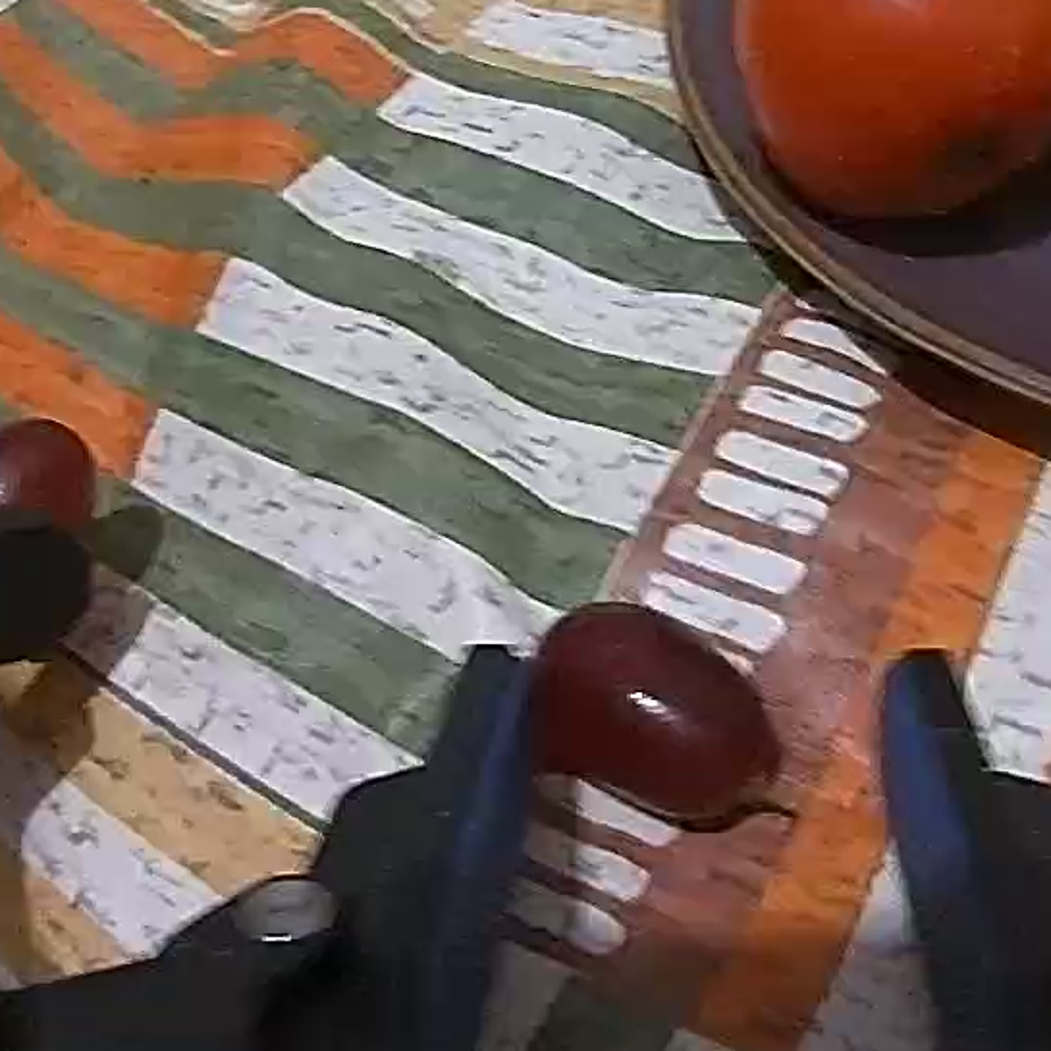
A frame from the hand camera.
1. how long is the small dark red fruit near (650, 708)
1.1 inches
2. is the small dark red fruit near (650, 708) thinner than 1.8 inches across
Yes
